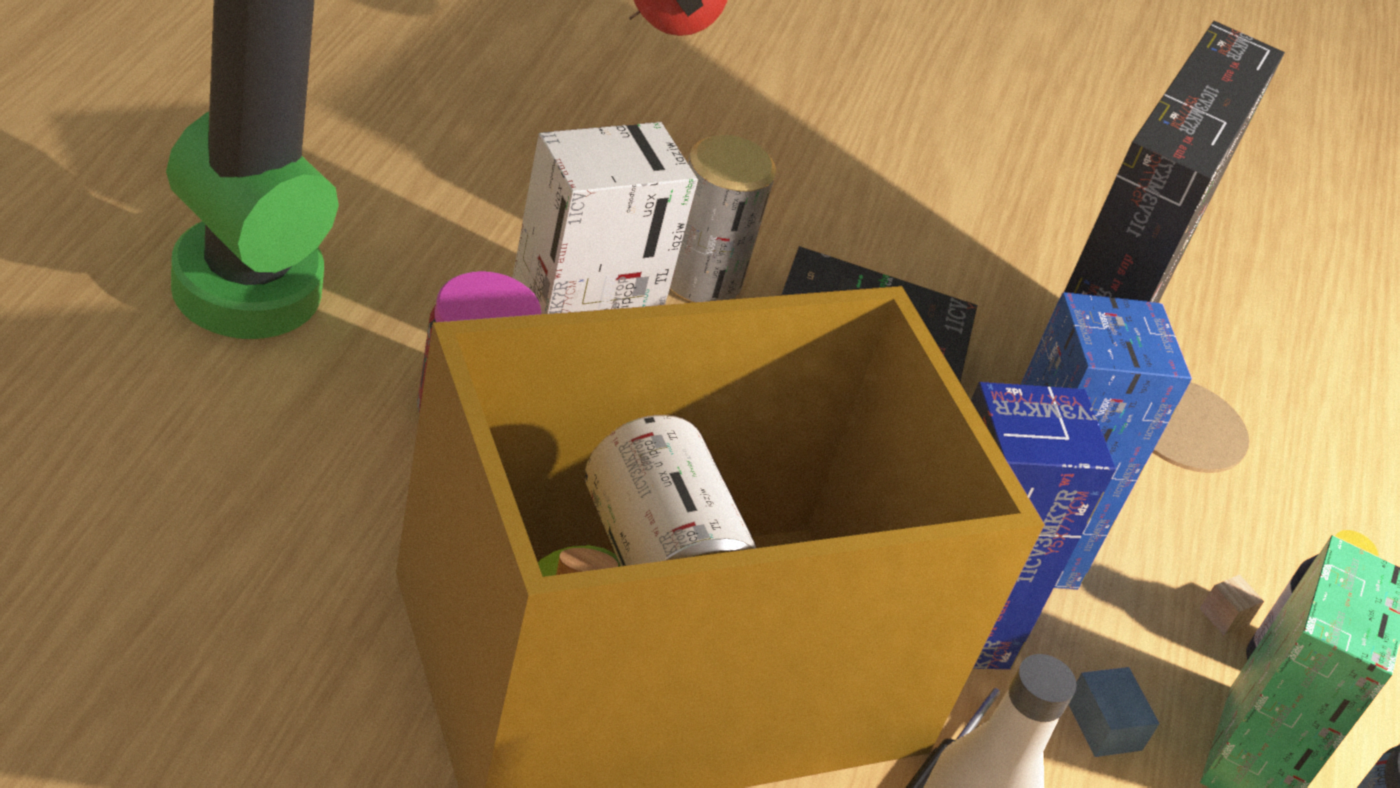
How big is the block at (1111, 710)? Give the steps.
True size ≈ 5.7 cm
Edge pixels: (1092, 671), (1132, 751)
Size in the image = √((1132 − 1092)² + (751 − 671)²) = 89 px
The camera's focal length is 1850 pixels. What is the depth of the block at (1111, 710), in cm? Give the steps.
Distance = focal length × true size / size in the image = 1850 × 5.7 / 89 = 118.5 cm
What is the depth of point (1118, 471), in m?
1.223
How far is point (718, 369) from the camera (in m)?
1.138
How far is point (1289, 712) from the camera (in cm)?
113.8
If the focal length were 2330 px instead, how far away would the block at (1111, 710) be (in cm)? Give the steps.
Distance = focal length × true size / size in the image = 2330 × 5.7 / 89 = 149.2 cm
